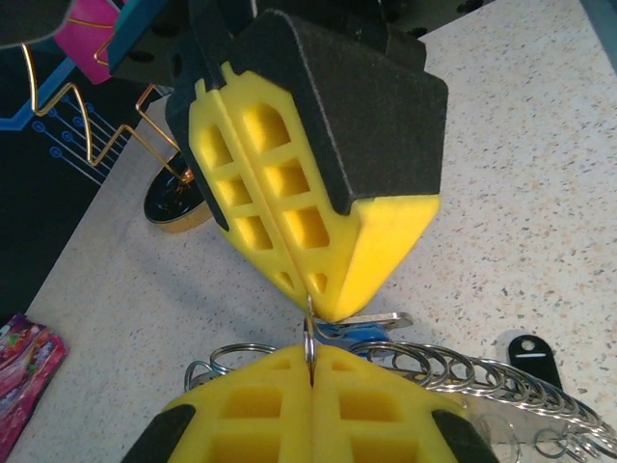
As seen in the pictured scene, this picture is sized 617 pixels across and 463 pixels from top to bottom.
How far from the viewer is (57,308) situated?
1.597 feet

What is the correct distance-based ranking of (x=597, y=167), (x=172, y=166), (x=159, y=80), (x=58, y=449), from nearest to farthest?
(x=159, y=80) < (x=597, y=167) < (x=58, y=449) < (x=172, y=166)

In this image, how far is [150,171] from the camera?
1.922 ft

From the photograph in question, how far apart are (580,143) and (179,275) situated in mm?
376

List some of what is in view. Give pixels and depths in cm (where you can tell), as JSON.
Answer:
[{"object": "keyring", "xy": [453, 370]}, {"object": "black-headed key", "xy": [529, 356], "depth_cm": 20.5}]

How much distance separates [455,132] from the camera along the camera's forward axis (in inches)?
12.86

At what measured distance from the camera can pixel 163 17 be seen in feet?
0.288

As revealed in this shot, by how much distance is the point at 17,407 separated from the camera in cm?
38.1

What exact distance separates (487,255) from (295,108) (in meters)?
0.224

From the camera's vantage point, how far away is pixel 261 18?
2.58 inches

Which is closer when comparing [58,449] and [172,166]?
[58,449]

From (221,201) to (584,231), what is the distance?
0.770 feet

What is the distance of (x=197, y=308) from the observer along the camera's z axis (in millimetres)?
361

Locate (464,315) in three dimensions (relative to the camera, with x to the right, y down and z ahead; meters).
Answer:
(0.099, 0.054, 0.238)

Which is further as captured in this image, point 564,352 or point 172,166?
point 172,166

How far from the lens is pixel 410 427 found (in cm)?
6.0

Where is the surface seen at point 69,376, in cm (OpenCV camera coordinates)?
(-25.4, 15.5, 39.5)

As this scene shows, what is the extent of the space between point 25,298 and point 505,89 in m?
0.648
